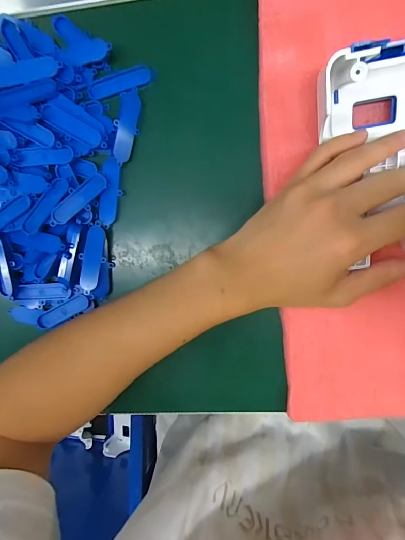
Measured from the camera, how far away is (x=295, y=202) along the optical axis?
20.1cm

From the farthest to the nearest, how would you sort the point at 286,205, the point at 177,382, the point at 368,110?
the point at 177,382, the point at 368,110, the point at 286,205

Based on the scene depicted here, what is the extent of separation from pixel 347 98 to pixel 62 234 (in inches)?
9.10

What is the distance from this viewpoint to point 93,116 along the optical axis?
25.3 cm

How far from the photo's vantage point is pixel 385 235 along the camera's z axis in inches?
7.60

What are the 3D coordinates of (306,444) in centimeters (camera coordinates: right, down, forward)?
(10.7, 17.9, 33.6)

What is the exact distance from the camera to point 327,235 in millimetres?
189

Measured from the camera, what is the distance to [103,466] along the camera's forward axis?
76.9 cm

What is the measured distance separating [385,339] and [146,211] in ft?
0.708

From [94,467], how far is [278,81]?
869 millimetres

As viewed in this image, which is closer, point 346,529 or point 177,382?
point 346,529

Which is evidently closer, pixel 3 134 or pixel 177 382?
pixel 3 134

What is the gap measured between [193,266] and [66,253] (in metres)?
0.106

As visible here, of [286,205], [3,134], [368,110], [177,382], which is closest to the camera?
[286,205]

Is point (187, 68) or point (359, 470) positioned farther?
point (359, 470)

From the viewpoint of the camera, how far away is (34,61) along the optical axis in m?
0.253

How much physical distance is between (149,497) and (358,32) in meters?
0.358

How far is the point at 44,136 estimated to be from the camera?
0.819 ft

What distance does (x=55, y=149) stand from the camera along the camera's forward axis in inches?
10.03

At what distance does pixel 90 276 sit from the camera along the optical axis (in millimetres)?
272

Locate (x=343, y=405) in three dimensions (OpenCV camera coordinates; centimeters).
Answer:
(11.4, 11.0, 26.5)

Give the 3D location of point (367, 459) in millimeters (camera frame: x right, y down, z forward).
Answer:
(173, 199, 343)

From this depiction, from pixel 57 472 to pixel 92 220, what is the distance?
0.809 meters
